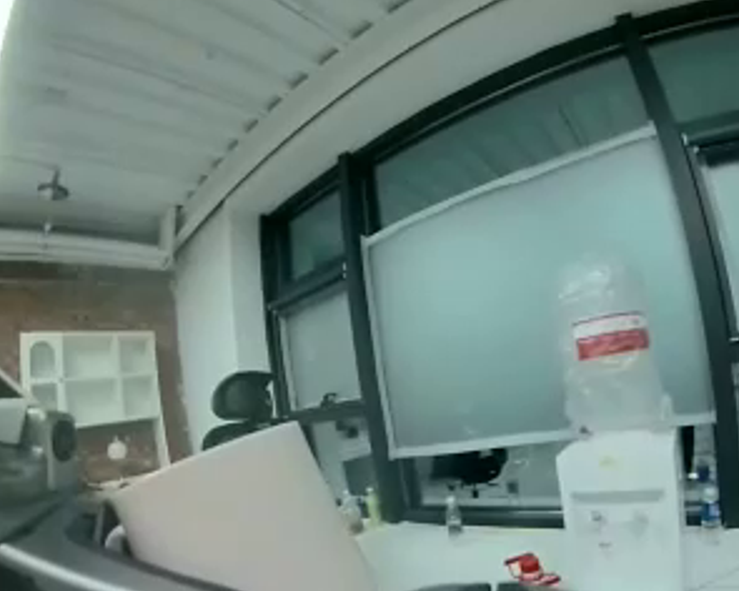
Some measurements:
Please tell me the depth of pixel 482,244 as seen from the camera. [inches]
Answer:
The camera is 68.7 in from pixel 482,244.
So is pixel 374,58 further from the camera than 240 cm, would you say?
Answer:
No.
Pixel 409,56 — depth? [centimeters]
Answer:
It's roughly 179.2 cm from the lens.
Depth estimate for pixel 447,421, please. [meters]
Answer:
Roughly 1.745 m from the viewpoint.
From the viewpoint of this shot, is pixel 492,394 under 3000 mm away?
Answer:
Yes.
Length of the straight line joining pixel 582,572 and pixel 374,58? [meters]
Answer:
About 2.328 m apart.
